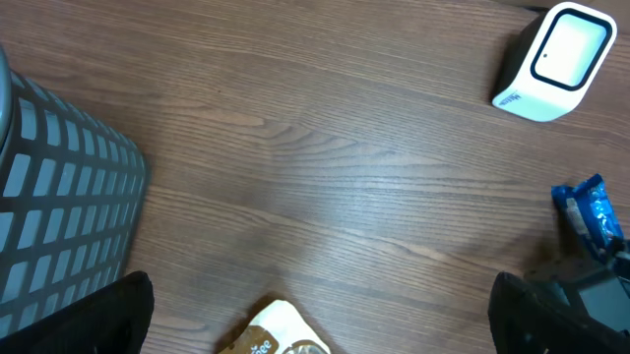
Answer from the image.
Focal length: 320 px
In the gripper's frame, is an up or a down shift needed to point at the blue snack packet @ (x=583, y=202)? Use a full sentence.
To aim directly at the blue snack packet @ (x=583, y=202), the end effector must shift, in its own frame, down.
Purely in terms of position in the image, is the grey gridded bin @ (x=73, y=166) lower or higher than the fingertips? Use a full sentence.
The grey gridded bin @ (x=73, y=166) is higher in the image.
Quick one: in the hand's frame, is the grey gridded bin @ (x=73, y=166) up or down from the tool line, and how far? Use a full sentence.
The up/down move of the end effector in its own frame that lines it up with the grey gridded bin @ (x=73, y=166) is 2.7 cm down.
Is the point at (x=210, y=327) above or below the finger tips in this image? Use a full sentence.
The point at (x=210, y=327) appears below the finger tips in the image.
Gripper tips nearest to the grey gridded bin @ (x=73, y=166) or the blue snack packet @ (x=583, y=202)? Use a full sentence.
Of the grey gridded bin @ (x=73, y=166) and the blue snack packet @ (x=583, y=202), the one the claw is nearest to is the grey gridded bin.
